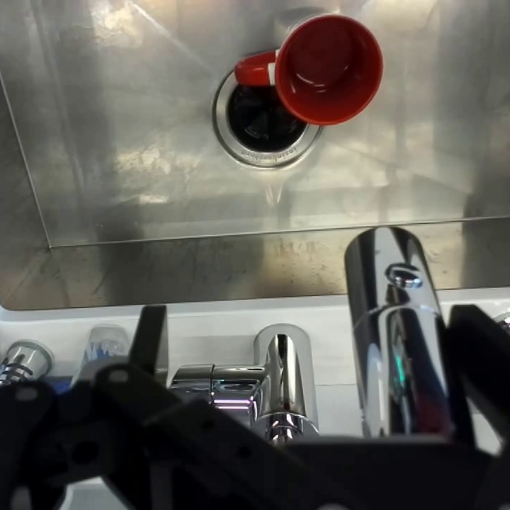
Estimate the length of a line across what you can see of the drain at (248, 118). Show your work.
True size ≈ 11.5 cm
Opposite edges: (217, 92), (297, 159)
Size in pixels = √((297 - 217)² + (159 - 92)²) = 104 px
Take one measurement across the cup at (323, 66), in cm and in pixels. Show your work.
True size ≈ 9.4 cm
Opposite edges: (278, 40), (373, 96)
Size in pixels = √((373 - 278)² + (96 - 40)²) = 110 px
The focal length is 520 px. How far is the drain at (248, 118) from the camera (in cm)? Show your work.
Distance from the camera = focal length × true size / size in pixels = 520 × 11.5 / 104 = 57.5 cm
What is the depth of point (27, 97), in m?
0.568
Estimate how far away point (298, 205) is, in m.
0.612
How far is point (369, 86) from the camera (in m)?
0.442
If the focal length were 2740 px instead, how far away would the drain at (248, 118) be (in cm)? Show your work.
Distance from the camera = focal length × true size / size in pixels = 2740 × 11.5 / 104 = 303.0 cm
